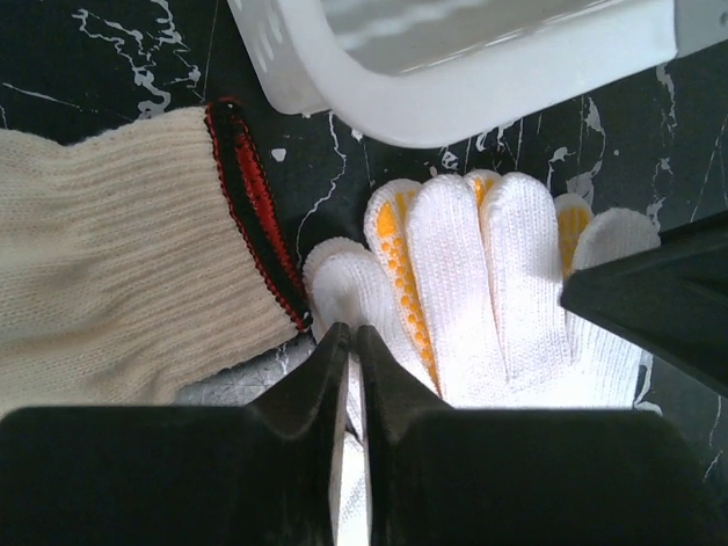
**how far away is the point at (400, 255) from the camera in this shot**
Approx. 15.0 cm.

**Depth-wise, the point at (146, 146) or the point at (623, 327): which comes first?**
The point at (146, 146).

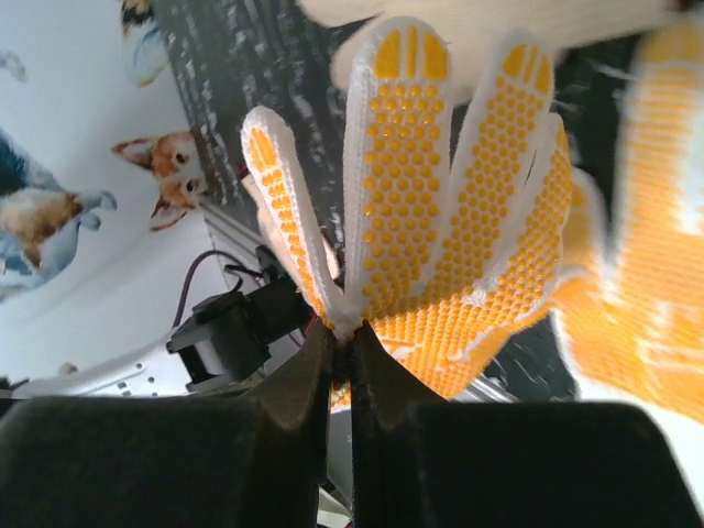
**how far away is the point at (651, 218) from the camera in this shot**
Approx. 17.5 cm.

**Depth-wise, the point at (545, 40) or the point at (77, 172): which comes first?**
The point at (545, 40).

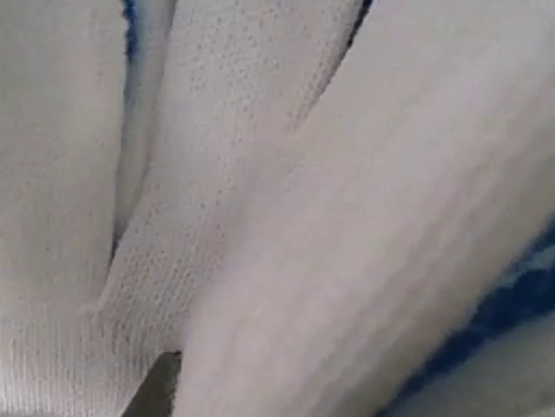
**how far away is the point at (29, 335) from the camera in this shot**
Approx. 14.5 cm.

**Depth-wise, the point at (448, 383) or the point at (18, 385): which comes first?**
The point at (448, 383).

